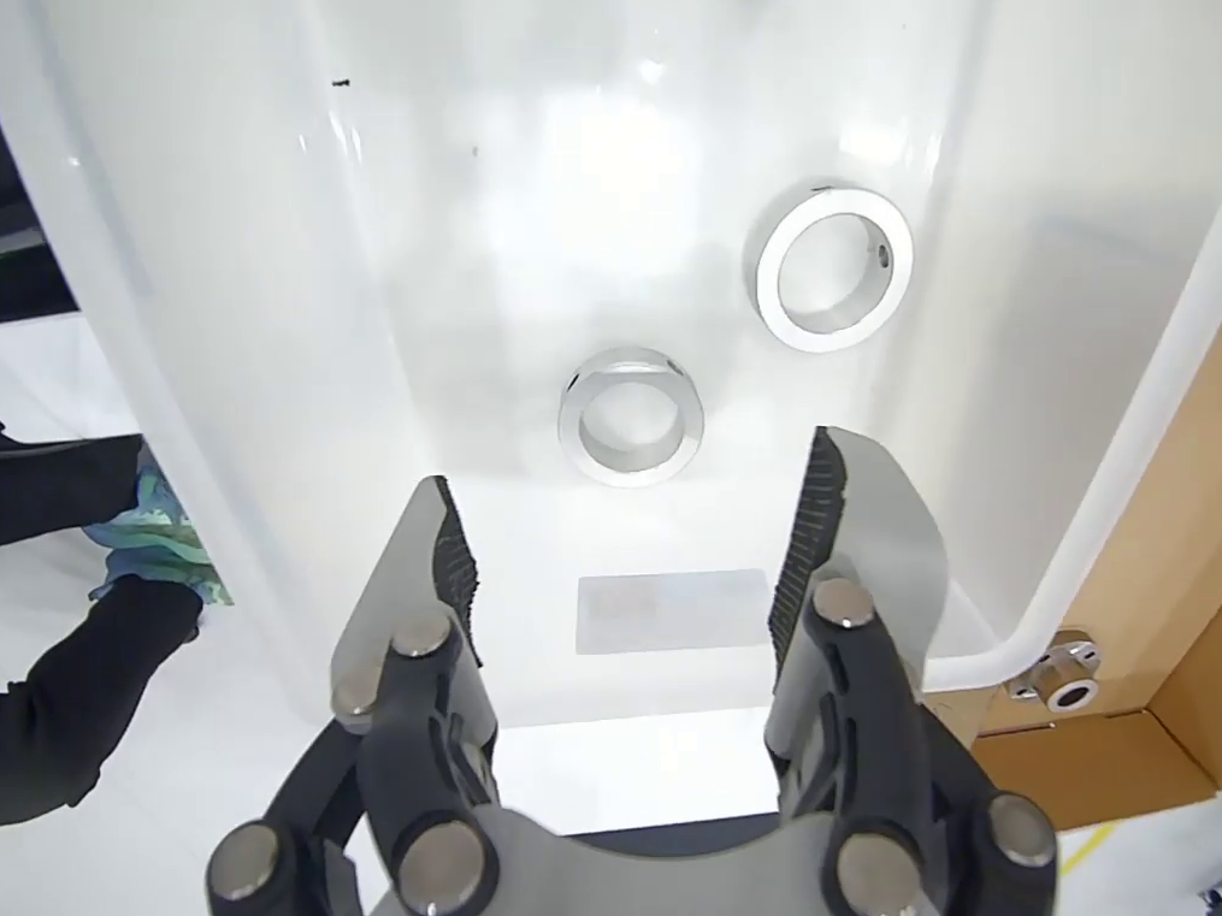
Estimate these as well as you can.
**What gripper opening do I need for the metal flanged bushing at pixel (614, 459) (millimetres)?**
Roughly 49 millimeters

